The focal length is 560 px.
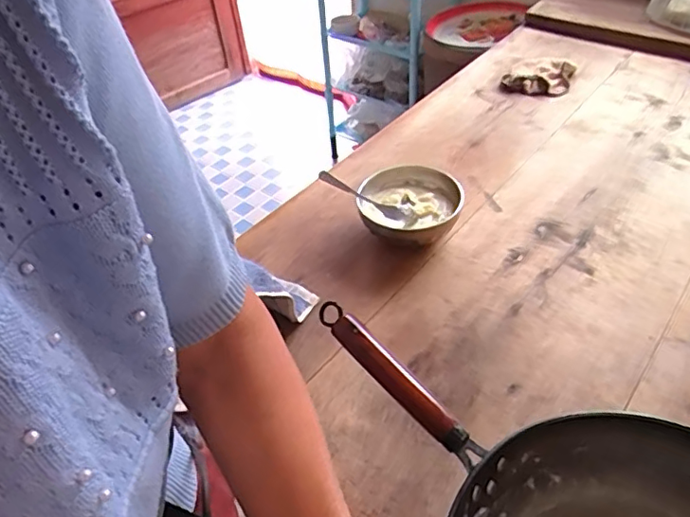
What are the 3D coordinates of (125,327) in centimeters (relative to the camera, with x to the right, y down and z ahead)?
(-9.5, 3.0, 24.2)

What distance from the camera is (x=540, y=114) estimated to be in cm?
107.6

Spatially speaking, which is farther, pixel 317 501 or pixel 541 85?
pixel 541 85

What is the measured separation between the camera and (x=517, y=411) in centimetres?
62.6

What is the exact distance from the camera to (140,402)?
0.27 metres

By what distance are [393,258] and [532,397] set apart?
0.905 feet

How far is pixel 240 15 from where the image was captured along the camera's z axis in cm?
260.3

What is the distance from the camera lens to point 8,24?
0.17 m

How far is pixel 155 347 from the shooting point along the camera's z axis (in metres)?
0.26

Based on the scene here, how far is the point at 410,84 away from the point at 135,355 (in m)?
1.64

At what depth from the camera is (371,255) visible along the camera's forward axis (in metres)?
0.83

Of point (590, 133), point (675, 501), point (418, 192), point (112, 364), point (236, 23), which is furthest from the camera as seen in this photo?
point (236, 23)

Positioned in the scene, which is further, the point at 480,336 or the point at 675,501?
the point at 480,336

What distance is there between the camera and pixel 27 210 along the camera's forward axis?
0.653 feet

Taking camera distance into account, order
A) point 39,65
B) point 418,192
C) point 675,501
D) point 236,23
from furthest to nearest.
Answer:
1. point 236,23
2. point 418,192
3. point 675,501
4. point 39,65

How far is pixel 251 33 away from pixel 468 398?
2402 millimetres

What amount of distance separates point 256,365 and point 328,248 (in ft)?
1.82

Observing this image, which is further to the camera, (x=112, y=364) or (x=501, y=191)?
(x=501, y=191)

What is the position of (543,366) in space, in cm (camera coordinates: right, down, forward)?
(23.8, 13.0, 66.7)

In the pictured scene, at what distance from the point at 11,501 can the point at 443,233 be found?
2.185 feet

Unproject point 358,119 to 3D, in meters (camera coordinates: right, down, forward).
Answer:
(0.051, -0.515, 2.065)

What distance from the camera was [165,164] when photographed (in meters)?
0.25

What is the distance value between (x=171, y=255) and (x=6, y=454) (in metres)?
0.11
